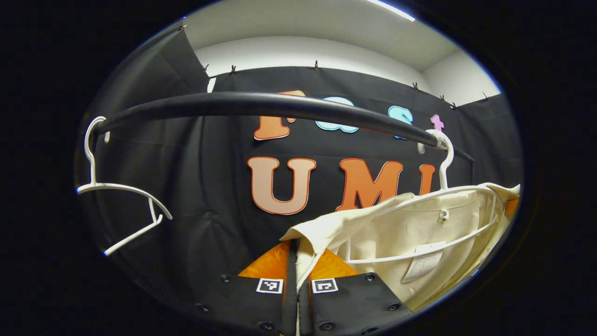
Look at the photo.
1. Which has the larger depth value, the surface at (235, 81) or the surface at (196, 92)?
The surface at (235, 81)
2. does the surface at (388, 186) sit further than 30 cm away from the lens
Yep
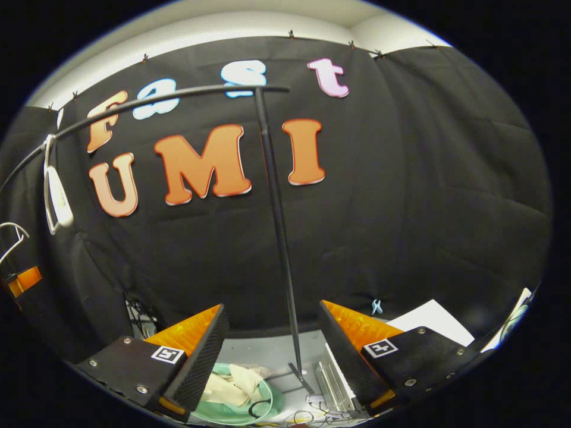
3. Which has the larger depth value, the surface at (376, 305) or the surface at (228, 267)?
The surface at (376, 305)
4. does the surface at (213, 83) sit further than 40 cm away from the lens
Yep
